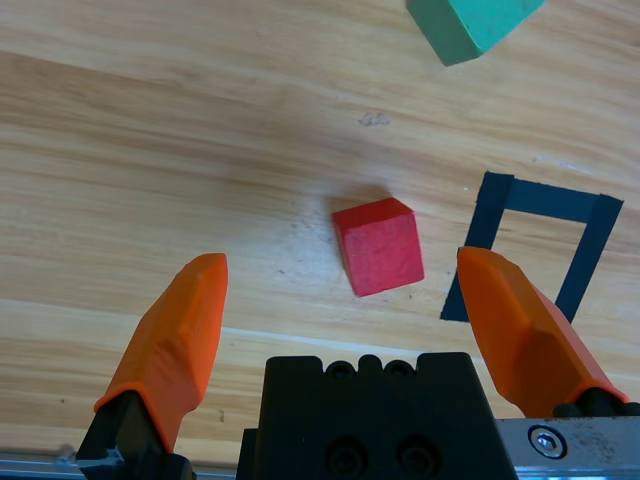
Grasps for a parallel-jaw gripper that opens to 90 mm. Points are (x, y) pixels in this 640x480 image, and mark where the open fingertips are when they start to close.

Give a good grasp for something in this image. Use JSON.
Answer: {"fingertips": [[320, 253], [421, 226]]}

